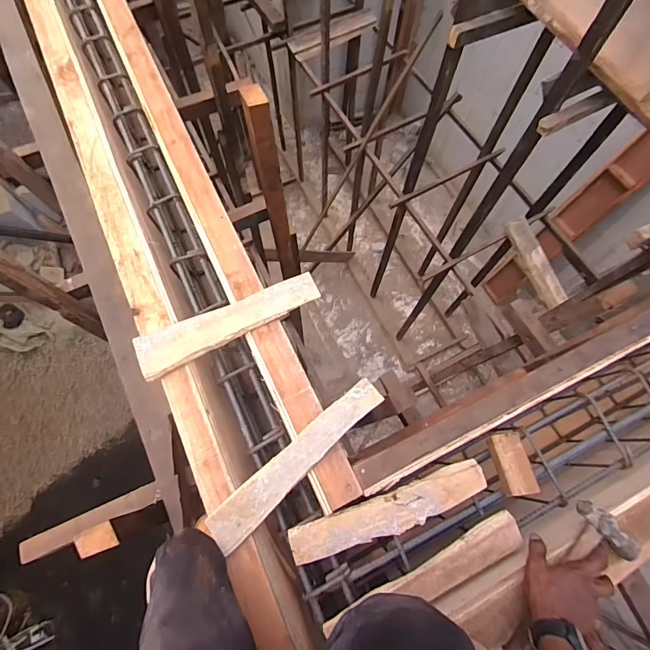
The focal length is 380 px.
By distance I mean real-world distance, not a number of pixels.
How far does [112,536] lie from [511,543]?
2.320 ft

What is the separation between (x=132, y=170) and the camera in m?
0.89

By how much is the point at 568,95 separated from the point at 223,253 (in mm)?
1443

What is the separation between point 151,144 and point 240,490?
800mm

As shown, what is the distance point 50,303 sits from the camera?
41.65 inches

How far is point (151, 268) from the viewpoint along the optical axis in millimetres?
747

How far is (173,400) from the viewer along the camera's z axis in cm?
66.3

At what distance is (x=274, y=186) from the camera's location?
1.11 m

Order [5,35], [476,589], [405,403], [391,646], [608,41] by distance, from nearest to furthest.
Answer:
1. [391,646]
2. [476,589]
3. [405,403]
4. [608,41]
5. [5,35]

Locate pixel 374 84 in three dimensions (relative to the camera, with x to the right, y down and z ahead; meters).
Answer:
(0.328, -1.576, 2.475)

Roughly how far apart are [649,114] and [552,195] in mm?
1086

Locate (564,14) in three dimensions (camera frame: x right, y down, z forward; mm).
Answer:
(885, -1150, 1396)

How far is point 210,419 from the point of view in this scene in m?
0.65

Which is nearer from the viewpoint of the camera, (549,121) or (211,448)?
(211,448)

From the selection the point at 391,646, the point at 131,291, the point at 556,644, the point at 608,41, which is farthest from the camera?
the point at 608,41

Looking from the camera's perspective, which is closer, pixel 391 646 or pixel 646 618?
pixel 391 646

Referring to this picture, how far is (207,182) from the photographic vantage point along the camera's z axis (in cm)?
81.0

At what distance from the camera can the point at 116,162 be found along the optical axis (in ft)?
2.82

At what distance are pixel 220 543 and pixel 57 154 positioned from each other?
1.39 meters

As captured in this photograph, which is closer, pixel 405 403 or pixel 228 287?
pixel 228 287

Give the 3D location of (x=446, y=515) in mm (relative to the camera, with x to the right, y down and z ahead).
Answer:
(221, 346, 686)

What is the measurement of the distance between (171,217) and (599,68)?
1.52 m

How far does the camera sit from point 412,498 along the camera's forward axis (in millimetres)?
630
